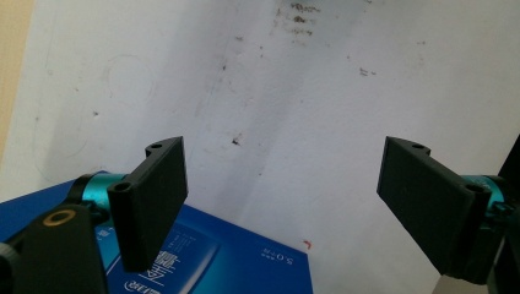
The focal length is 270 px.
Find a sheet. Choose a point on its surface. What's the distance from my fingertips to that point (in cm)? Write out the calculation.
Where the fingertips would meet: at (282, 164), depth ~ 11.4 cm
Sheet: at (294, 92), depth ~ 26.8 cm
Ahead = object depth - fingertip depth = 26.8 - 11.4 = 15.4 cm
Right of the fingertips ~ 2.5 cm
Down from the fingertips ~ -6.2 cm
Total distance = sqrt(ahead**2 + right**2 + down**2) = sqrt(15.4**2 + 2.5**2 + (-6.2)**2) = 16.8 cm
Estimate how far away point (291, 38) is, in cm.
26.0
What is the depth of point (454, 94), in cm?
25.8
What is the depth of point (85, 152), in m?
0.296
